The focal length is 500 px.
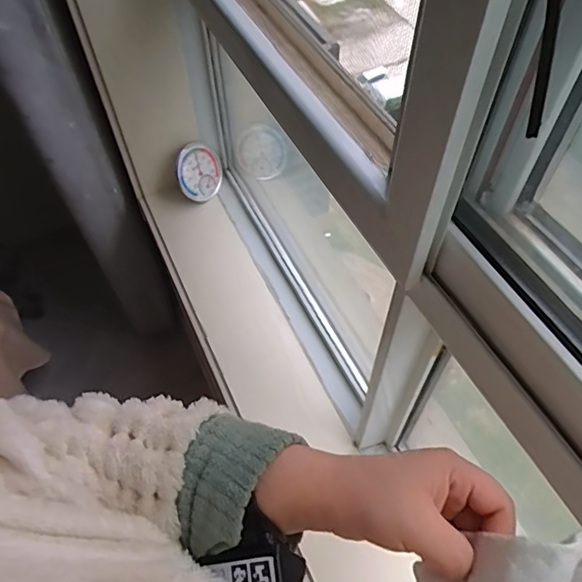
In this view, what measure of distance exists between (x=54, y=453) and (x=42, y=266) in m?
1.458

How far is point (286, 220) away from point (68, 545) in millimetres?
992

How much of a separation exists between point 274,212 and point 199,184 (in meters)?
0.187

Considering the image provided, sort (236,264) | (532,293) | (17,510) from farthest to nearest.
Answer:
(236,264) > (532,293) > (17,510)

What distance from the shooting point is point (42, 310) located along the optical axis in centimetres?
175.4

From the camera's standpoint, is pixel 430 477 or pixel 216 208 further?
pixel 216 208

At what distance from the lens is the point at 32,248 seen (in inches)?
61.14

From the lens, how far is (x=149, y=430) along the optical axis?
0.358m

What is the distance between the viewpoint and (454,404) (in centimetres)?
81.8

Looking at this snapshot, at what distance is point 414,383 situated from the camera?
2.026 ft

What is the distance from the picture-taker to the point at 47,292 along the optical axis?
1706 millimetres

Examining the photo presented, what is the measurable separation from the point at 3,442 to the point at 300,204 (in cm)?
96.7

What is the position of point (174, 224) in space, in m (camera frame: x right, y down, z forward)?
(-0.297, -0.170, 1.277)

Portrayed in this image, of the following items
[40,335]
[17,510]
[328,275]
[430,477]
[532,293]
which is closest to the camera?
[17,510]

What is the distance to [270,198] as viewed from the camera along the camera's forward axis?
121.6 centimetres

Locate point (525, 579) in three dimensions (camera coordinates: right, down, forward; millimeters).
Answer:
(124, 153, 266)

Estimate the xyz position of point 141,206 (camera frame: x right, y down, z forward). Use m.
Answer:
(-0.366, -0.206, 1.227)

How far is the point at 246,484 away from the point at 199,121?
0.948m

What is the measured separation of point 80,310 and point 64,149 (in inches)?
34.81

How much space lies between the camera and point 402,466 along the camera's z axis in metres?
0.308

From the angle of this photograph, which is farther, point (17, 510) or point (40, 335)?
point (40, 335)

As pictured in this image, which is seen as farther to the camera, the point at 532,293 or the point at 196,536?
the point at 532,293

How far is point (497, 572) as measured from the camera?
0.902 feet
